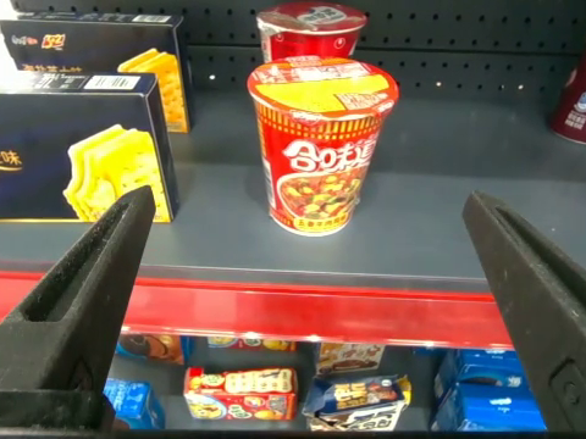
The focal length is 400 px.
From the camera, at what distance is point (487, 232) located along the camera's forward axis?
11.4 centimetres

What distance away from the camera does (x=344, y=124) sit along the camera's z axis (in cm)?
21.8

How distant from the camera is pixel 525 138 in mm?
402

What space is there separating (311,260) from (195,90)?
11.21 inches

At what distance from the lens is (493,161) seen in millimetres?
367

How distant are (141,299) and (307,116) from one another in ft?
0.523

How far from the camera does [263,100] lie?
0.222 metres

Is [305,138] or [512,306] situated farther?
[305,138]

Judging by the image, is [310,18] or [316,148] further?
[310,18]

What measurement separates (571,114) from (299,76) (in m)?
0.301

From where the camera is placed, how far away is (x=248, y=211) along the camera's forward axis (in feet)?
0.983

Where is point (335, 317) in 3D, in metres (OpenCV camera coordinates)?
(0.028, 0.065, 0.265)

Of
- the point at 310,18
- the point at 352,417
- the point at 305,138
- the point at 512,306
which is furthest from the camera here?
the point at 352,417

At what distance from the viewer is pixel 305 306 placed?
0.260m

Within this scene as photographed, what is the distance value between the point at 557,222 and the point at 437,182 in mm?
91

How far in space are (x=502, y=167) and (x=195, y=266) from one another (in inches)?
11.05

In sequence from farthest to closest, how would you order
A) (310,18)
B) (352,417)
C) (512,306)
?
(352,417) > (310,18) > (512,306)

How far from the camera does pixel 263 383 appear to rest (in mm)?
523

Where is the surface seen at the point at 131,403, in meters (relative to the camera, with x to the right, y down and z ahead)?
(-0.202, 0.229, 0.482)

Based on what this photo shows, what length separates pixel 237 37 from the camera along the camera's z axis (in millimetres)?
427

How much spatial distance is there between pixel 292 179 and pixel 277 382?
36.7 cm

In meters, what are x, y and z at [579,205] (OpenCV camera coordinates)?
(0.228, -0.011, 0.325)

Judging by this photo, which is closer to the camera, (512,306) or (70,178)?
(512,306)
